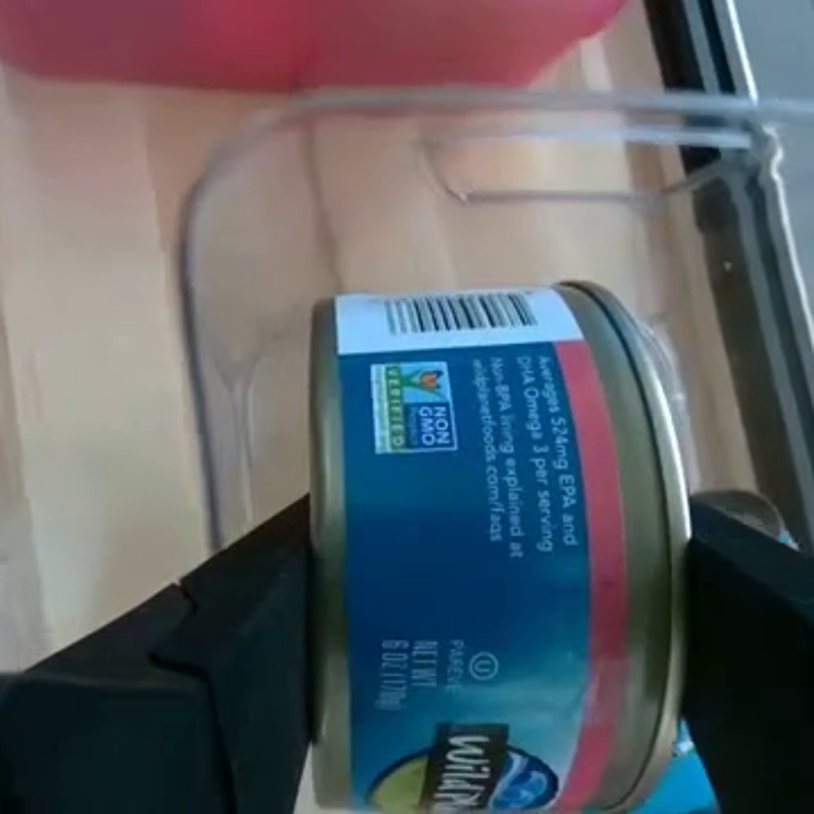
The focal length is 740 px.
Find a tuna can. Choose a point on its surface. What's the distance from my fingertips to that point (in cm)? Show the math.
Where the fingertips would meet: pixel (504, 528), depth ≈ 10.9 cm
Tuna can: pixel (494, 532), depth ≈ 8.2 cm
Ahead = object depth − fingertip depth = 8.2 − 10.9 = -2.7 cm
Right of the fingertips ≈ -0.4 cm
Down from the fingertips ≈ -0.4 cm
Distance = √(ahead² + right² + down²) = √((-2.7)² + (-0.4)² + (-0.4)²) = 2.8 cm
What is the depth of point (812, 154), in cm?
26.7
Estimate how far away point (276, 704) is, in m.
0.076
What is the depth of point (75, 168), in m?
0.212
